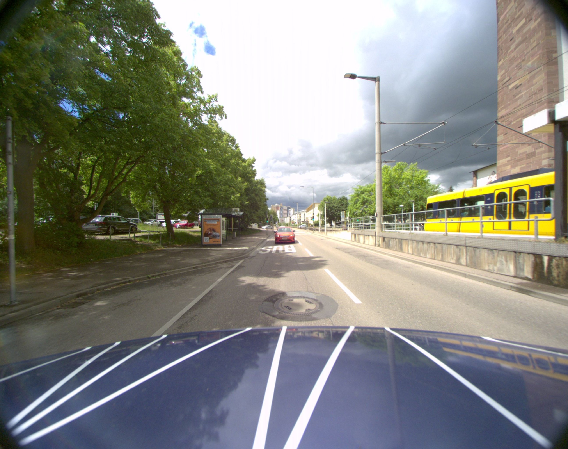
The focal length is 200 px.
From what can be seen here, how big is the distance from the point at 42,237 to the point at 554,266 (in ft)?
48.8

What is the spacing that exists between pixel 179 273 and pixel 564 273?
376 inches

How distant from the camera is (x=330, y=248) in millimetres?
13021

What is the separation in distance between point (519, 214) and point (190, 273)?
55.4 ft

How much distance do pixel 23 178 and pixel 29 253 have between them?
262 cm

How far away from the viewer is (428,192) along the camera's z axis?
34390mm

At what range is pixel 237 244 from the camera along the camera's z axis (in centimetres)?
1646

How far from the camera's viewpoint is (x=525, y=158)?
1784cm

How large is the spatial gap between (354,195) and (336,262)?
3921 centimetres

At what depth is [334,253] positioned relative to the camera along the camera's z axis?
1102cm

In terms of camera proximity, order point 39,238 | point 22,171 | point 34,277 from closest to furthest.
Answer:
point 34,277 → point 22,171 → point 39,238

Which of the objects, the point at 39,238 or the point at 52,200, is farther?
the point at 52,200

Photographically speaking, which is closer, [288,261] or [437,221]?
[288,261]

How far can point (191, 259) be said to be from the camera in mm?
9556

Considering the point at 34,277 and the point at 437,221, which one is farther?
the point at 437,221

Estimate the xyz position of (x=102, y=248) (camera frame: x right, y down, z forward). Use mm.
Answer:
(-9159, 1100, 9999)

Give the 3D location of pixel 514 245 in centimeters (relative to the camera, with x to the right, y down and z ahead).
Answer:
(571, 48, 498)

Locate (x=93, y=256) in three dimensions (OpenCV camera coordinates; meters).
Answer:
(-8.62, 1.33, 8.97)

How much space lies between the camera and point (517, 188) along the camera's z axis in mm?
9150

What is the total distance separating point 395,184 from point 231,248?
38595 millimetres

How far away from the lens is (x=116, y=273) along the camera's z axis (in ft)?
22.6

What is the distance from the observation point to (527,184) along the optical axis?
28.9 feet

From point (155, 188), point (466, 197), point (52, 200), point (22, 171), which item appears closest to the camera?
point (22, 171)
